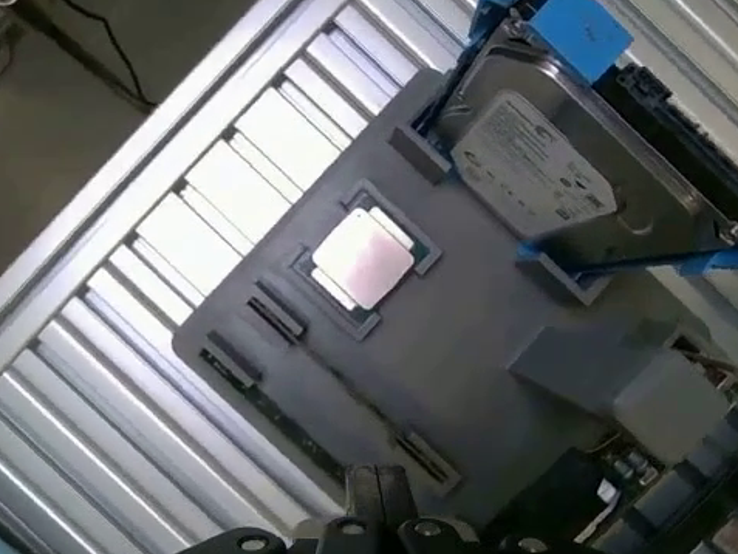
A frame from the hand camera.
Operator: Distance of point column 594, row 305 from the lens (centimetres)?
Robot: 33.4 centimetres.
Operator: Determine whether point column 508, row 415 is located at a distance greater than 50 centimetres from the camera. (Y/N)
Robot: N.
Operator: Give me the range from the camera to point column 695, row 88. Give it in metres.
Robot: 0.351 metres.
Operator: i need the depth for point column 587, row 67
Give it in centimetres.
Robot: 17.7 centimetres.
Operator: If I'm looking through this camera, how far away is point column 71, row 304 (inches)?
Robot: 12.9 inches.
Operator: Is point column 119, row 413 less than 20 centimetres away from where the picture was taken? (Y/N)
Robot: N.
